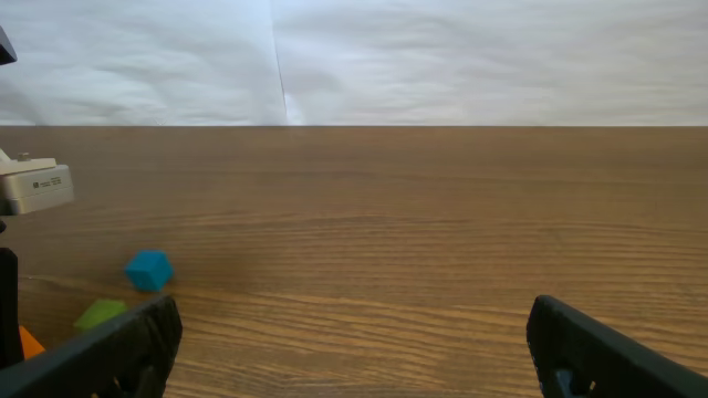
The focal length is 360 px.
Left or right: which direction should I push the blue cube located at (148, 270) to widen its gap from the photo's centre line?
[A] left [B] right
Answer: [A] left
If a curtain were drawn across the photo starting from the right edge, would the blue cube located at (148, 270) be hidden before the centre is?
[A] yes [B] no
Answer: [B] no
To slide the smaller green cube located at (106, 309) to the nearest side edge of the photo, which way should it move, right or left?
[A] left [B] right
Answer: [A] left
